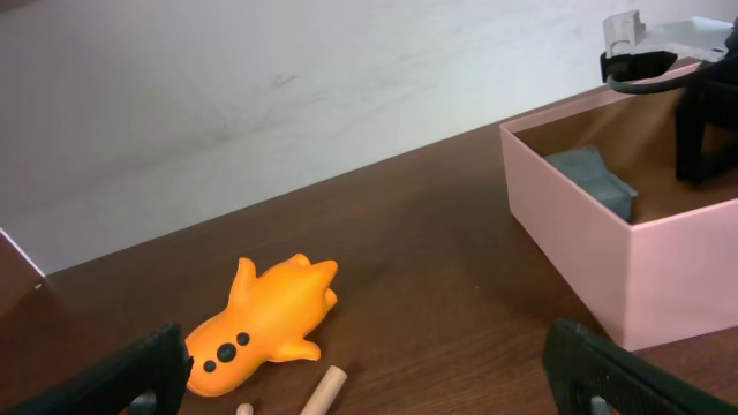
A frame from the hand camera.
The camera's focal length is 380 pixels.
Question: Should the hand be moved left or right to match up with the orange toy at x=280, y=303?
Answer: left

Question: Guess how far the orange toy at x=280, y=303 is from the lens.
Answer: 310 millimeters

